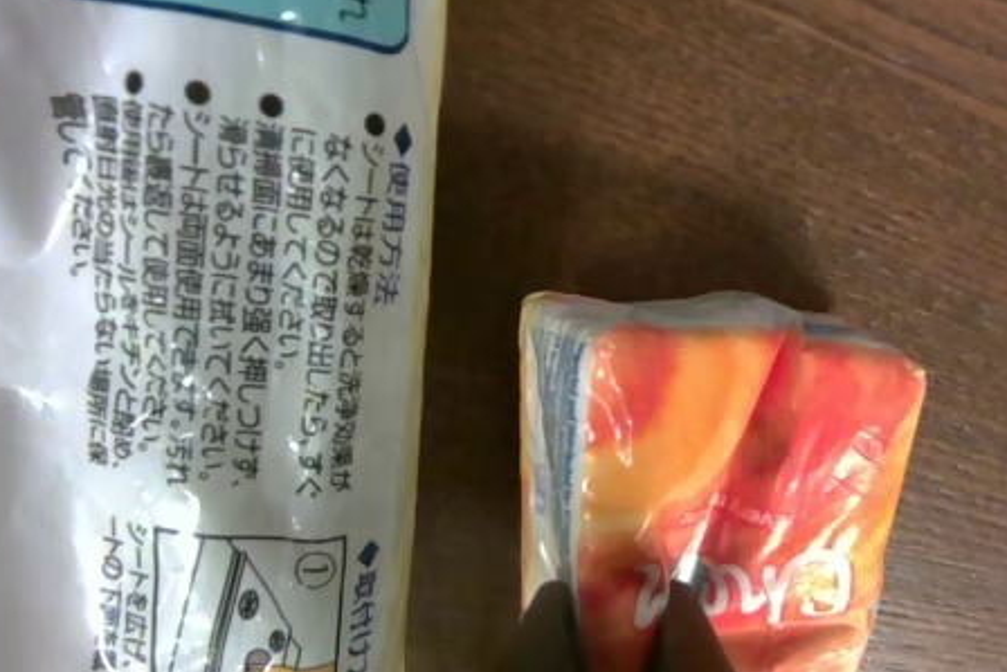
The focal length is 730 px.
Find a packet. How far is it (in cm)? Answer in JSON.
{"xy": [718, 412], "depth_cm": 8.3}
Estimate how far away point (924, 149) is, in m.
0.115
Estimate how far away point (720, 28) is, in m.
0.104
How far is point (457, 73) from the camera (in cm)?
9.7
